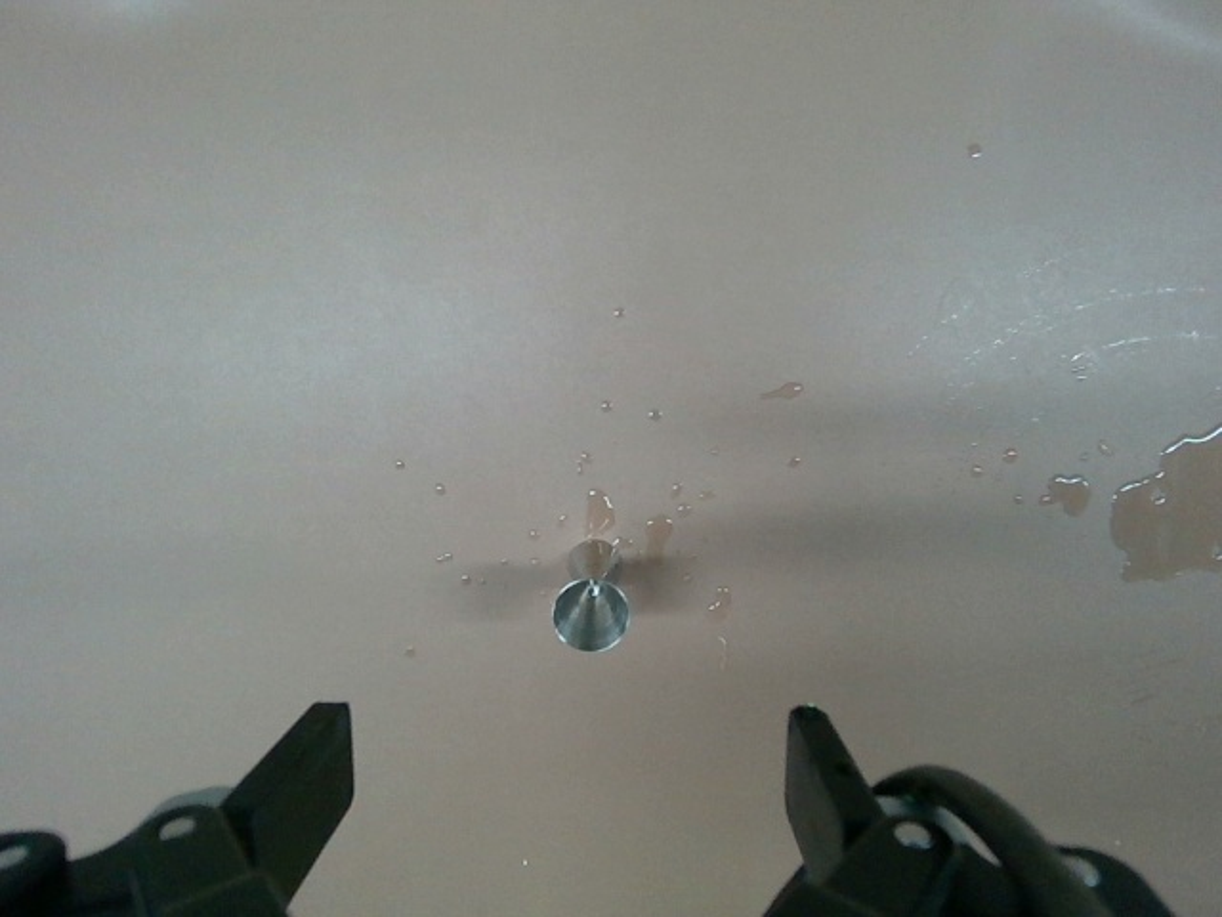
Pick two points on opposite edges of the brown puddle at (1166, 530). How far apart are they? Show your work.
Real size ~ 10.1 cm
Endpoints: (1166, 449), (1166, 577)
Size in pixels = 577 - 449 = 128 px
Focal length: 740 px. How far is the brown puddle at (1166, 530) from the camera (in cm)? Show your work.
Depth = focal length * real size / size in pixels = 740 * 10.1 / 128 = 58.4 cm
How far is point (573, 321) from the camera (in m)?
0.548
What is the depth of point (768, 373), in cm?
55.3
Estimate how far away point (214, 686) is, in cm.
58.4
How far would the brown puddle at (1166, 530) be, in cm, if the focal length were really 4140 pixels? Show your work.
Depth = focal length * real size / size in pixels = 4140 * 10.1 / 128 = 326.7 cm
